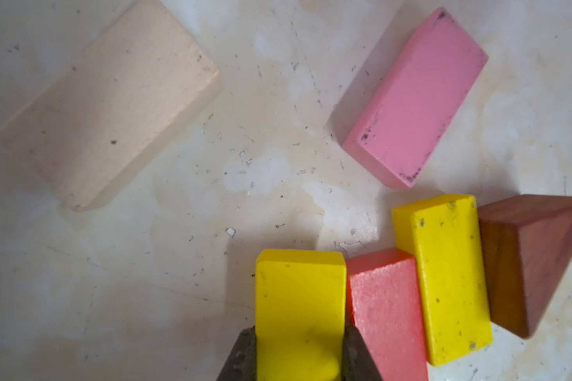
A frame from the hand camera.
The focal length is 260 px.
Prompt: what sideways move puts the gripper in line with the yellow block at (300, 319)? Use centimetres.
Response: Right: 0.2cm

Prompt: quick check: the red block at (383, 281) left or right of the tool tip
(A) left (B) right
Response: B

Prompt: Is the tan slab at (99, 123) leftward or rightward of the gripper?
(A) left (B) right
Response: A

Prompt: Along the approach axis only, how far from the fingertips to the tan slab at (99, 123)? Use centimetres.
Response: 1.7cm

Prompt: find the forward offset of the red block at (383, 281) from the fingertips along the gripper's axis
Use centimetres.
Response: 1.2cm

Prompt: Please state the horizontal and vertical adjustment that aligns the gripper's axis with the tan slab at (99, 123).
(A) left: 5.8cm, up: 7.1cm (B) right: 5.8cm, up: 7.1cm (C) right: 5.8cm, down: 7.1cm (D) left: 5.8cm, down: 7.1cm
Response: A

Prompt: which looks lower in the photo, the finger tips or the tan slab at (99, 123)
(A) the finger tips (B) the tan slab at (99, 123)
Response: A

